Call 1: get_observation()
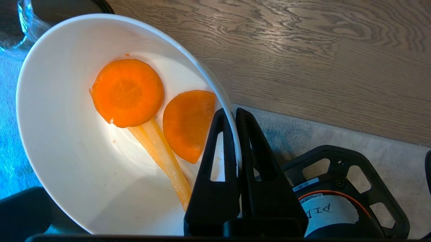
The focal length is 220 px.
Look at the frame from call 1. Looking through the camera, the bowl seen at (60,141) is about 129mm away.
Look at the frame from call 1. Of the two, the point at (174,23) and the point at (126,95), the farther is the point at (174,23).
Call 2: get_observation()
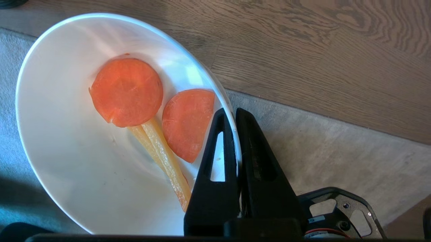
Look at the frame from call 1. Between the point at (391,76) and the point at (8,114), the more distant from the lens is the point at (8,114).
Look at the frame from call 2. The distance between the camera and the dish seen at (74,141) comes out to 131mm.
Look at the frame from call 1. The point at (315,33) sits 660mm from the camera.
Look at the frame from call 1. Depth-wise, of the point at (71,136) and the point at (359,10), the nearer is the point at (71,136).
